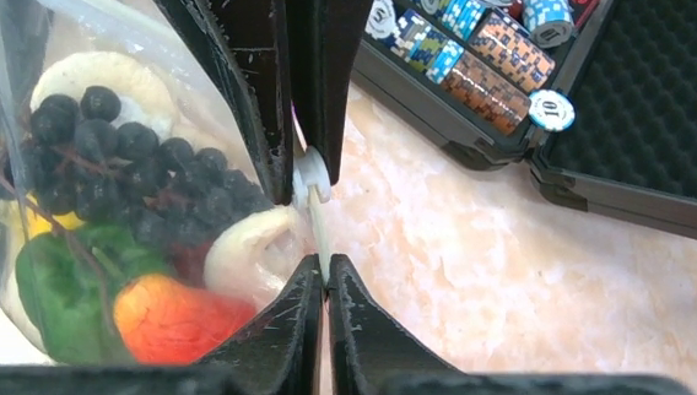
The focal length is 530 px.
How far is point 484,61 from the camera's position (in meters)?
0.430

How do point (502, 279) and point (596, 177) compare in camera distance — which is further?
point (502, 279)

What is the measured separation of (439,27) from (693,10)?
26.9 centimetres

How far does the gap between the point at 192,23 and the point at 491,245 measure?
0.364 m

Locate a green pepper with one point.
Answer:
(73, 276)

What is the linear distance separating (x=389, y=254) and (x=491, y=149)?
11.5 cm

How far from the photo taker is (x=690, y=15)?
0.499 m

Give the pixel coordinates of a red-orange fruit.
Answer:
(171, 319)

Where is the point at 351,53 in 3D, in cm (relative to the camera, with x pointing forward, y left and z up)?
(11.2, -0.1, 3.0)

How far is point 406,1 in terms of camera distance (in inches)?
16.91

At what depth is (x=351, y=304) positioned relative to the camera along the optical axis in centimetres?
10.6

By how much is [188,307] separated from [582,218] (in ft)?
1.279

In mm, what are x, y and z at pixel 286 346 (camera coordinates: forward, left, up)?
(85, 10, -24)

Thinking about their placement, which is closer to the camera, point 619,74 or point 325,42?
point 325,42

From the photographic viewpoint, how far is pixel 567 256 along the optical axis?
0.466 m

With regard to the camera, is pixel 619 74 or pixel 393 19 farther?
pixel 619 74

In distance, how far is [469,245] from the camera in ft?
1.434

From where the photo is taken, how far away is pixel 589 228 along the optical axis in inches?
19.06

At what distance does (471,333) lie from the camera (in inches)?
16.24
